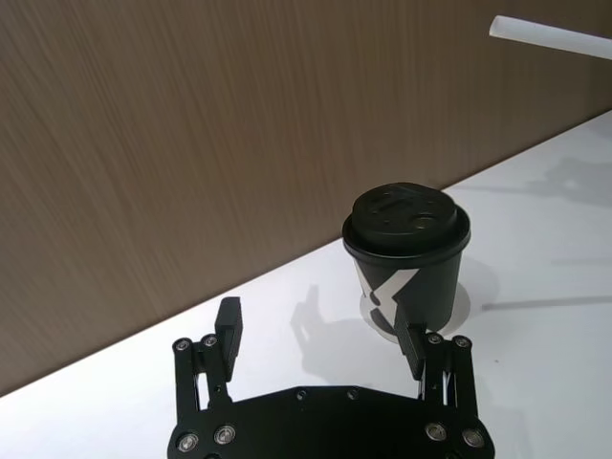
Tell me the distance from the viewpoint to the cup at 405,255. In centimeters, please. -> 24 cm
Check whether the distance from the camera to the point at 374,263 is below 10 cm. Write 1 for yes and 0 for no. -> 0
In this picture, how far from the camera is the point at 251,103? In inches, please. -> 13 in
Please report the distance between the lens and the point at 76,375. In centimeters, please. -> 33 cm
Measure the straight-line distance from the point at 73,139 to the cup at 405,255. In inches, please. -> 10 in
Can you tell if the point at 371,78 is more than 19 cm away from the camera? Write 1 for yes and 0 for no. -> 1
